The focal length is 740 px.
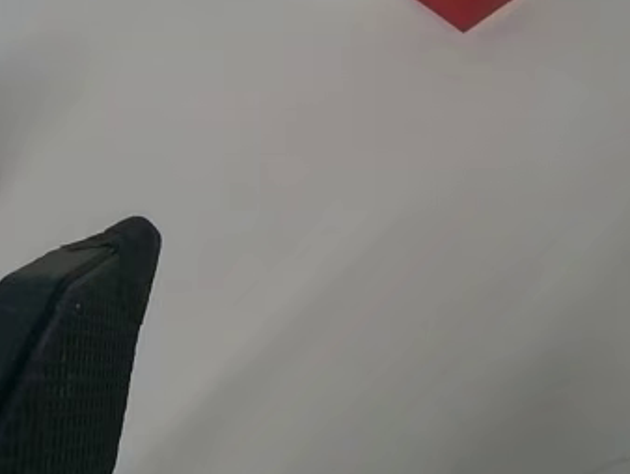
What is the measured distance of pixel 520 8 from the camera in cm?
26.2

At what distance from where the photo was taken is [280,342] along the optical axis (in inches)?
8.19

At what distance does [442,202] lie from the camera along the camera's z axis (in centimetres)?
22.5

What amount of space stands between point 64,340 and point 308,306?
0.143 meters

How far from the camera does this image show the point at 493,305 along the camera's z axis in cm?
19.8

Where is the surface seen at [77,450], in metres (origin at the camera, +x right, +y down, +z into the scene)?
(-0.024, 0.021, 0.075)

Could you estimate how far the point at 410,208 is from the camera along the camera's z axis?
0.226m

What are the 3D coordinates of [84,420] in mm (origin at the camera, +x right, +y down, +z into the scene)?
(-23, 19, 77)

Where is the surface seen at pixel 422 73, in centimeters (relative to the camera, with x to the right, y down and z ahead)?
(3.8, -5.8, 25.4)

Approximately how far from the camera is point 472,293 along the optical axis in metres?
0.203

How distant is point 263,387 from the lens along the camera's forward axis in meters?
0.200

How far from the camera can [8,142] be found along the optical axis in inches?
10.47

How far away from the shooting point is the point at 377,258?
0.218 m
